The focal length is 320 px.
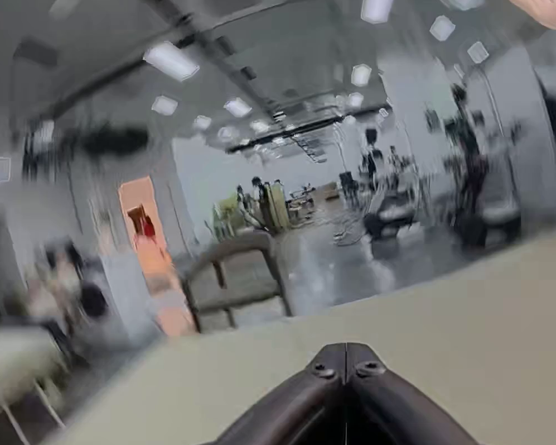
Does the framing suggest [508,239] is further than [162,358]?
Yes

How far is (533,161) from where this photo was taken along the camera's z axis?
2.484 m

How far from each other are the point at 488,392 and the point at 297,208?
24.292 feet

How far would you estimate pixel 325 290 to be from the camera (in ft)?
9.906

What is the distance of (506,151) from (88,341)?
5049mm

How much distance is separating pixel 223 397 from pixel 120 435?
307mm

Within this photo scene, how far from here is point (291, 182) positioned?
807.5cm

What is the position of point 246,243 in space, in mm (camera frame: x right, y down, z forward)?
(-222, 142, 2193)

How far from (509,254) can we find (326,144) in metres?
7.145

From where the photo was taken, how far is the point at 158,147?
24.432 feet

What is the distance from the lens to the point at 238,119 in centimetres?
814.1

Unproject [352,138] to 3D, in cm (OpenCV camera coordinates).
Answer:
(186.1, -213.8, 768.2)

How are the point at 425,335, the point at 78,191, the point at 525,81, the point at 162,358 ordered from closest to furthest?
the point at 425,335
the point at 162,358
the point at 525,81
the point at 78,191

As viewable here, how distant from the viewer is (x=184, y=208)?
7392 mm

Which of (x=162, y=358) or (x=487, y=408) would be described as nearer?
(x=487, y=408)

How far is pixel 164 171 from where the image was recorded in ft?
24.296

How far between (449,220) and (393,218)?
1260 mm

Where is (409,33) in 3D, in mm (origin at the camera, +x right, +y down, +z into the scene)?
(2624, -4043, 5507)

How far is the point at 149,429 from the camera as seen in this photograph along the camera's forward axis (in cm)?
66.2

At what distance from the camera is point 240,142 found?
8207 mm

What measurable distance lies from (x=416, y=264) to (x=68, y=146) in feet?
26.624

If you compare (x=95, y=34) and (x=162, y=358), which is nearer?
(x=162, y=358)

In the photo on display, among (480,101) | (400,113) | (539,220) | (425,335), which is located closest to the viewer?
(425,335)
